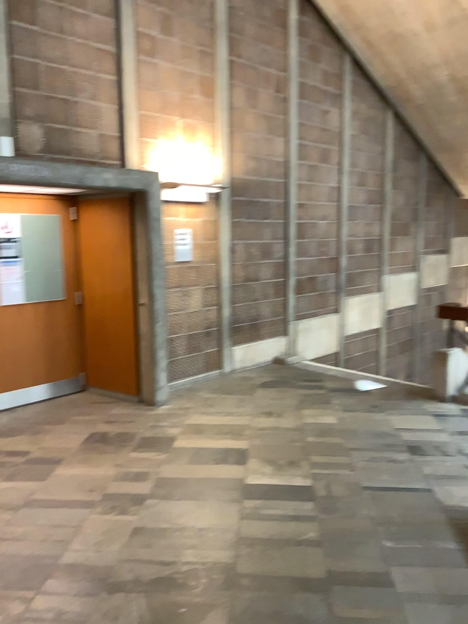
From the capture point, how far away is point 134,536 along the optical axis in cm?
283

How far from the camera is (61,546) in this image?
2.76 m

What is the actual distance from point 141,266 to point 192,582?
3074 mm

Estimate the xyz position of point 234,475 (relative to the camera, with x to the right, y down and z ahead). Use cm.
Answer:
(1, 116, 353)

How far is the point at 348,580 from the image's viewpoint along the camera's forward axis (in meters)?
2.45

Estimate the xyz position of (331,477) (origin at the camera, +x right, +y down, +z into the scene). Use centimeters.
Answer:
(66, 116, 347)

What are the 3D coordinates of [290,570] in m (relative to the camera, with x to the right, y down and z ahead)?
(0.28, 1.30, 2.53)

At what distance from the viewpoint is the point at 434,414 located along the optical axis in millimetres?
4648

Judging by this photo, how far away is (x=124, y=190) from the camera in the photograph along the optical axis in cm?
466

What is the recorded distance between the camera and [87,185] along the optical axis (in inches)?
170

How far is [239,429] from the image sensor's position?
172 inches

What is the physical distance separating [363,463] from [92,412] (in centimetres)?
254

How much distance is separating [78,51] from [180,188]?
145 centimetres

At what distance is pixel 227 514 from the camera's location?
304 centimetres

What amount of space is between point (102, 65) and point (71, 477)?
352 cm

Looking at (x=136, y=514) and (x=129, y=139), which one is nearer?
(x=136, y=514)

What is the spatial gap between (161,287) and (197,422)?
1.32m

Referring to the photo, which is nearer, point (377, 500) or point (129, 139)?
point (377, 500)

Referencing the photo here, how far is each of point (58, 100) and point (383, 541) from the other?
13.5 ft

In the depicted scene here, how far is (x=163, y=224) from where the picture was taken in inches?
195
